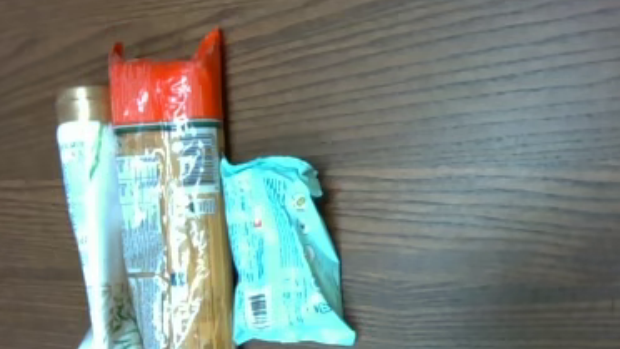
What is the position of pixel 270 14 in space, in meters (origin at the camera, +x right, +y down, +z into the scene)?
(-0.027, -0.113, 0.392)

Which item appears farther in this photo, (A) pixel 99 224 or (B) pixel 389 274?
(A) pixel 99 224

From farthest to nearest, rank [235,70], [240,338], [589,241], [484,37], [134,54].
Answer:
[134,54] > [235,70] > [240,338] > [484,37] > [589,241]

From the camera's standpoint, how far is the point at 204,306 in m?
0.36

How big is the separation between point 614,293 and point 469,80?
15.5cm

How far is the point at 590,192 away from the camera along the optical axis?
313mm

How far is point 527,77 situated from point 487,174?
6.4 centimetres

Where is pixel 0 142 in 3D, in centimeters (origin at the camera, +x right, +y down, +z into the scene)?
(-26.3, -2.6, 47.7)

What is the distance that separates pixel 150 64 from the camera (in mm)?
379

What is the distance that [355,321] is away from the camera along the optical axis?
14.14 inches

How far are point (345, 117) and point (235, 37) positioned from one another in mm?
104

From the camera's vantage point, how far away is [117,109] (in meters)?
0.38

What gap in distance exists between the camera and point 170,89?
371mm

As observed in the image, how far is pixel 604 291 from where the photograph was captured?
307 mm

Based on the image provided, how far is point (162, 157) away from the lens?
0.37 m

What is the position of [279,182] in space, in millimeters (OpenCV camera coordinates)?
(-19, 6, 353)

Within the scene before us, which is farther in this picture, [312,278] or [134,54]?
[134,54]

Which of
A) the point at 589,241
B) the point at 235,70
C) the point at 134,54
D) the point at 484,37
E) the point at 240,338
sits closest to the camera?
the point at 589,241

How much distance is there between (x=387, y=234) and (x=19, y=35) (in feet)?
1.16

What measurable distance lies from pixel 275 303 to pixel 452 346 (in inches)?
4.64

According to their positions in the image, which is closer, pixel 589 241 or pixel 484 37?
pixel 589 241

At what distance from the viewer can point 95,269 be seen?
37.8 cm

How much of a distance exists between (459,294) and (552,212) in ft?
0.25
